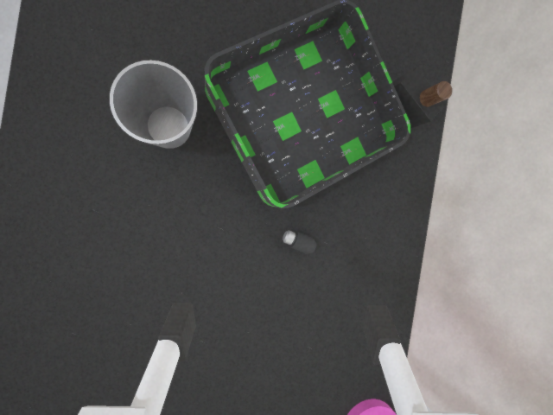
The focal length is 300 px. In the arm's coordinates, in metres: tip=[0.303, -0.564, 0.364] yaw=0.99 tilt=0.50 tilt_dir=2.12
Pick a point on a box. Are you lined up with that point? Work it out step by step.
Box: at (411, 98)
Going straight down, the gripper lands at: (229, 232)
Gap right in the picture ≈ 0.232 m
Gap up in the picture ≈ 0.180 m
Picture right, in the arm's axes = (cos(yaw), sin(yaw)) = (cos(0.99), sin(0.99)) = (0.549, 0.836)
Picture up, in the arm's axes = (-sin(yaw), cos(yaw)) = (-0.836, 0.549)
Move = gap right × picture right + gap up × picture up = 0.232 × (0.549, 0.836) + 0.180 × (-0.836, 0.549) = (-0.023, 0.293) m
New position = tip + move = (0.303, -0.564) + (-0.023, 0.293) = (0.280, -0.271) m
Length of the move = √((-0.023)² + 0.293²) = 0.294 m
Lined up (within 0.02 m)? 0.294 ≥ 0.02, so no
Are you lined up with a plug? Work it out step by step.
Plug: at (300, 241)
Going straight down, the gripper lands at: (229, 232)
Gap right in the picture ≈ 0.092 m
Gap up in the picture ≈ -0.011 m
Picture right, in the arm's axes = (cos(yaw), sin(yaw)) = (cos(0.99), sin(0.99)) = (0.549, 0.836)
Picture up, in the arm's axes = (-sin(yaw), cos(yaw)) = (-0.836, 0.549)
Move = gap right × picture right + gap up × picture up = 0.092 × (0.549, 0.836) + (-0.011) × (-0.836, 0.549) = (0.060, 0.071) m
New position = tip + move = (0.303, -0.564) + (0.060, 0.071) = (0.363, -0.493) m
Length of the move = √(0.060² + 0.071²) = 0.093 m
Lined up (within 0.02 m)? 0.093 ≥ 0.02, so no
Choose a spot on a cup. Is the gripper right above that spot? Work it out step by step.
Cup: at (154, 103)
Going straight down, the gripper lands at: (229, 232)
Gap right in the picture ≈ -0.092 m
Gap up in the picture ≈ 0.160 m
Picture right, in the arm's axes = (cos(yaw), sin(yaw)) = (cos(0.99), sin(0.99)) = (0.549, 0.836)
Picture up, in the arm's axes = (-sin(yaw), cos(yaw)) = (-0.836, 0.549)
Move = gap right × picture right + gap up × picture up = -0.092 × (0.549, 0.836) + 0.160 × (-0.836, 0.549) = (-0.184, 0.011) m
New position = tip + move = (0.303, -0.564) + (-0.184, 0.011) = (0.119, -0.553) m
Length of the move = √((-0.184)² + 0.011²) = 0.184 m
Lined up (within 0.02 m)? 0.184 ≥ 0.02, so no
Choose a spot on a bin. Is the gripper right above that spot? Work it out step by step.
Bin: at (307, 103)
Going straight down, the gripper lands at: (229, 232)
Gap right in the picture ≈ 0.107 m
Gap up in the picture ≈ 0.180 m
Picture right, in the arm's axes = (cos(yaw), sin(yaw)) = (cos(0.99), sin(0.99)) = (0.549, 0.836)
Picture up, in the arm's axes = (-sin(yaw), cos(yaw)) = (-0.836, 0.549)
Move = gap right × picture right + gap up × picture up = 0.107 × (0.549, 0.836) + 0.180 × (-0.836, 0.549) = (-0.092, 0.188) m
New position = tip + move = (0.303, -0.564) + (-0.092, 0.188) = (0.211, -0.376) m
Length of the move = √((-0.092)² + 0.188²) = 0.209 m
Lined up (within 0.02 m)? 0.209 ≥ 0.02, so no
